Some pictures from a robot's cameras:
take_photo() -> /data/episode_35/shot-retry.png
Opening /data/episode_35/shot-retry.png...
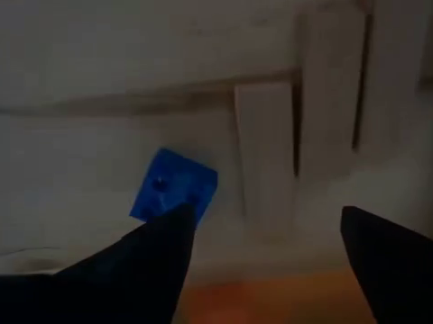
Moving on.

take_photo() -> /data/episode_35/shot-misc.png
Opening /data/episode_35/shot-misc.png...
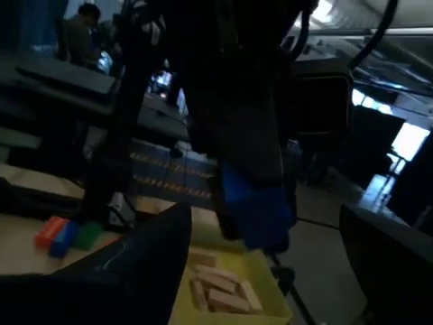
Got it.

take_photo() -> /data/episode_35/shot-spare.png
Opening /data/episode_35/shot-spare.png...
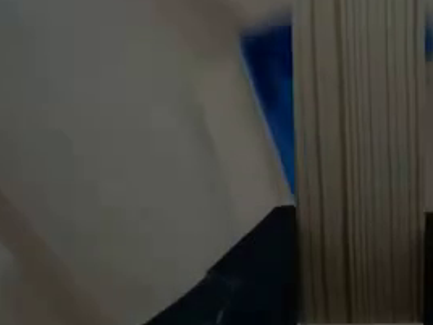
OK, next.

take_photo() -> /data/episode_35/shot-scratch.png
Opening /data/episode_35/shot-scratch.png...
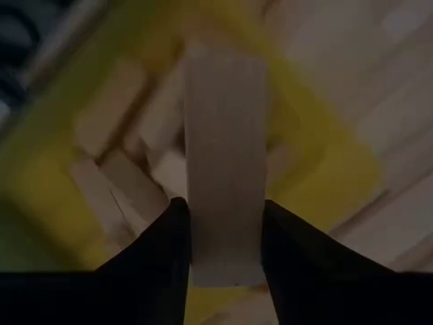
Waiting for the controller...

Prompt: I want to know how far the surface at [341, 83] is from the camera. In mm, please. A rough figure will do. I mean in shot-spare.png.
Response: ~92 mm.

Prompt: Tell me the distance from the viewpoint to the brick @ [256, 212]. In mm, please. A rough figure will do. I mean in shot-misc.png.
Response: ~138 mm.

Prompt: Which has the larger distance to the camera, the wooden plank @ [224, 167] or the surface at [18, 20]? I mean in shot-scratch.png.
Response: The surface at [18, 20].

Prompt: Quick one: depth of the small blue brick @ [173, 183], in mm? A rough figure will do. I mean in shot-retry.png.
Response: ~137 mm.

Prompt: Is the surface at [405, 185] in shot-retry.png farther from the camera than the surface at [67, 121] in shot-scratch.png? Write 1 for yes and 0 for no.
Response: 0

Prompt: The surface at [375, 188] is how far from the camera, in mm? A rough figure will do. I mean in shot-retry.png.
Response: ~154 mm.

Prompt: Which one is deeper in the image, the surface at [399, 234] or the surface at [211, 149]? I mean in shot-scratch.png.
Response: The surface at [399, 234].

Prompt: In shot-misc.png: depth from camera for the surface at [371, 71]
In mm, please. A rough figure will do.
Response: ~4740 mm.

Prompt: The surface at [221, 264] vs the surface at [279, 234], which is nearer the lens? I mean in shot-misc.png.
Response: The surface at [279, 234].

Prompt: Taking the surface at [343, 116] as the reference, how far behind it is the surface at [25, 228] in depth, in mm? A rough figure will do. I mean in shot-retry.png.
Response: ~37 mm.

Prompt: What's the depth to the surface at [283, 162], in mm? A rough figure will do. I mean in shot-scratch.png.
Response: ~216 mm.

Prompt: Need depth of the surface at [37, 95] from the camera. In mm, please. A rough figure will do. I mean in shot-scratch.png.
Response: ~205 mm.

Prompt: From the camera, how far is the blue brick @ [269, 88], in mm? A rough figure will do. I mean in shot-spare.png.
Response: ~189 mm.

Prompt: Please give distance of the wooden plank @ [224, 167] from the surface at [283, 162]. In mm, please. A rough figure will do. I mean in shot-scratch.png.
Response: ~129 mm.

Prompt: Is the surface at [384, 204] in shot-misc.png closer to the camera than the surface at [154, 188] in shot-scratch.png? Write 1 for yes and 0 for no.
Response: 0

